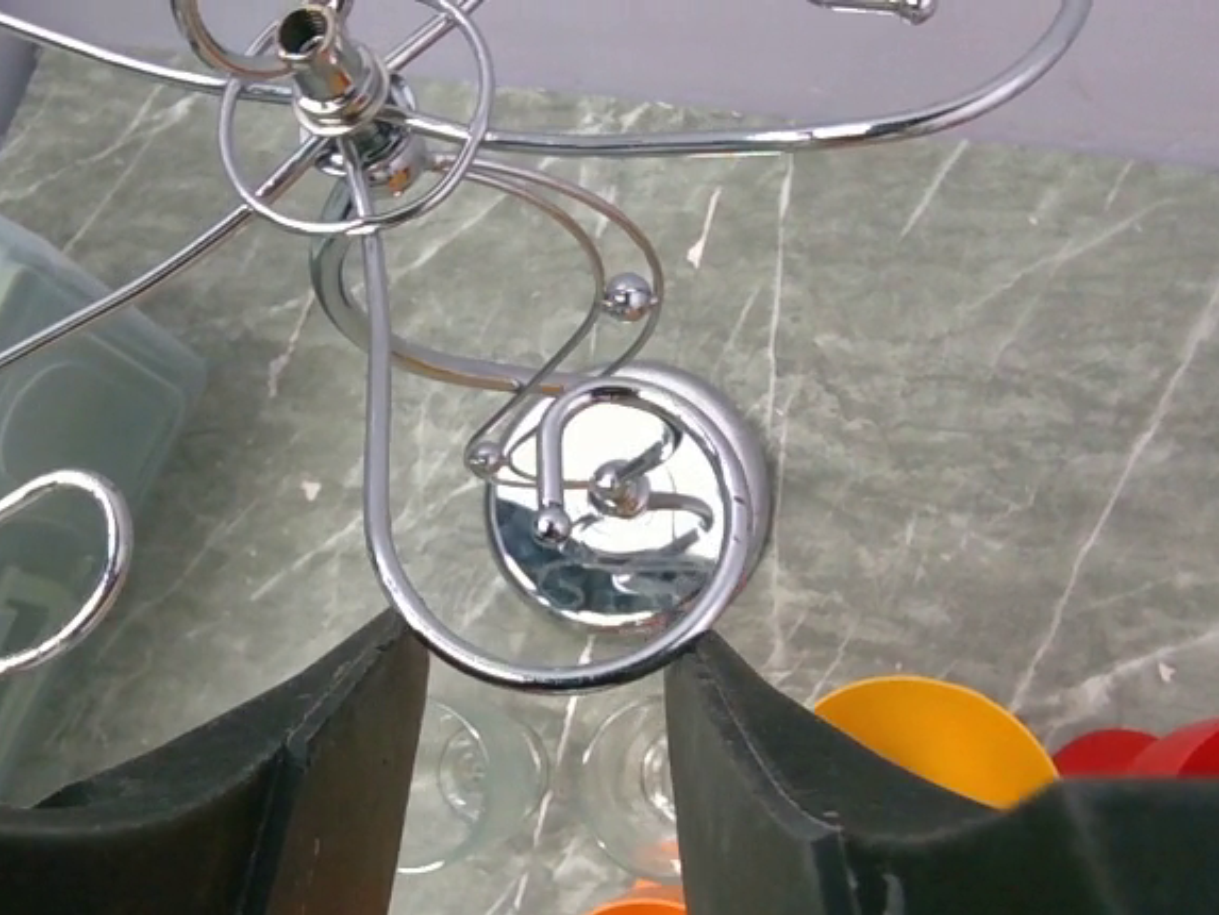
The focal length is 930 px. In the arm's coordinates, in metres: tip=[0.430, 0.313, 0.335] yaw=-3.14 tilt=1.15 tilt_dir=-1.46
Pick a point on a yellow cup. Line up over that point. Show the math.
Yellow cup: at (926, 722)
Spot straight below the gripper: (732, 716)
Gap right in the picture: about 0.075 m
Gap up in the picture: about -0.009 m
Picture right, in the arm's axes = (cos(yaw), sin(yaw)) = (cos(-3.14), sin(-3.14)) = (-1.000, -0.002)
Picture up, in the arm's axes = (-sin(yaw), cos(yaw)) = (0.002, -1.000)
Move = gap right * picture right + gap up * picture up = 0.075 * (-1.000, -0.002) + (-0.009) * (0.002, -1.000) = (-0.075, 0.009) m
Goal = tip + move = (0.430, 0.313) + (-0.075, 0.009) = (0.355, 0.322) m
Distance to move = sqrt((-0.075)^2 + 0.009^2) = 0.076 m
Lined up already (within 0.02 m)? 0.076 >= 0.02, so no
